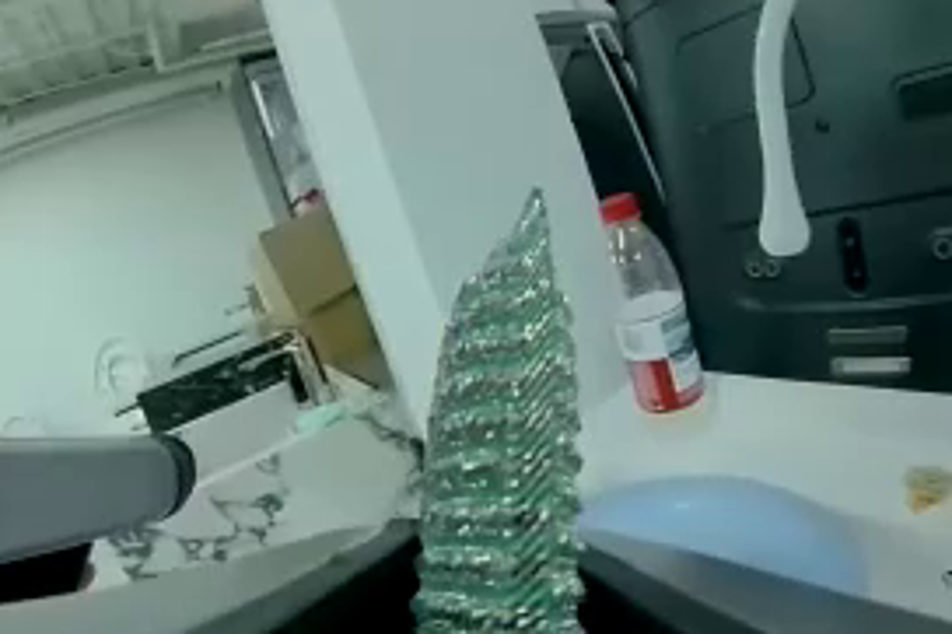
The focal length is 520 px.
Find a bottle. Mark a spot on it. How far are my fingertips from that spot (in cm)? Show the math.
Where the fingertips would meet: pixel (441, 515), depth ≈ 10.7 cm
Bottle: pixel (656, 327), depth ≈ 42.3 cm
Ahead = object depth - fingertip depth = 42.3 - 10.7 = 31.6 cm
Right of the fingertips ≈ 15.8 cm
Down from the fingertips ≈ -0.3 cm
Straight-line distance = √(ahead² + right² + down²) = √(31.6² + 15.8² + (-0.3)²) = 35.3 cm
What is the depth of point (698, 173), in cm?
68.0
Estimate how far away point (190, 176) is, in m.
3.495
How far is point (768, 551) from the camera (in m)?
0.302
